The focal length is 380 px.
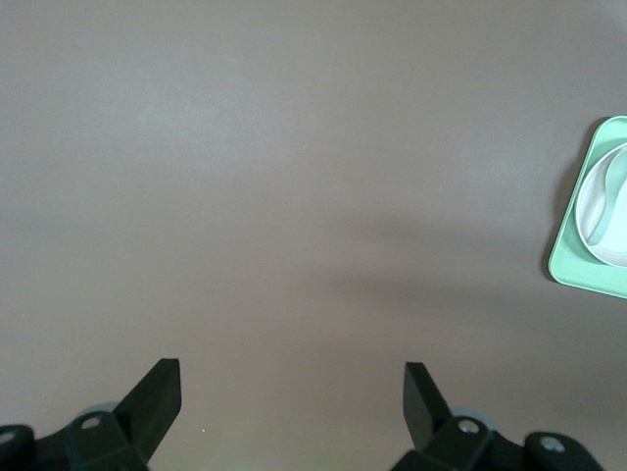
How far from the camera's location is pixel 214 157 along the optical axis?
1.889ft

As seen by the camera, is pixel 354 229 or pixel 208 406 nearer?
pixel 354 229

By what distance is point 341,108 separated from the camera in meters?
0.566

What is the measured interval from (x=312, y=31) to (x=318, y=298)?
1.319ft

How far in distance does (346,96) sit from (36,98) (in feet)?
1.508

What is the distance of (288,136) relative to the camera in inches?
22.51

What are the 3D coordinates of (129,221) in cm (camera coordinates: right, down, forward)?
(-29.2, -2.9, 59.1)

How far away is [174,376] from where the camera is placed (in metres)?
0.145

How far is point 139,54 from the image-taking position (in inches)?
21.67

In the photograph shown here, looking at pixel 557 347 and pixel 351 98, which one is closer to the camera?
pixel 351 98

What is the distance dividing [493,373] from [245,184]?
1.692 feet

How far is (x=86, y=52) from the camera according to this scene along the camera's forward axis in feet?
1.802

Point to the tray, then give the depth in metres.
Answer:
(578, 266), 0.604 metres

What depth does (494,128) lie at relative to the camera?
22.56 inches

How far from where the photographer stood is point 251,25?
54.6cm

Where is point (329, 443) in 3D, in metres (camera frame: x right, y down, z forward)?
(0.023, 0.354, 0.658)

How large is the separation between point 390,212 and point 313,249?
13.3 cm
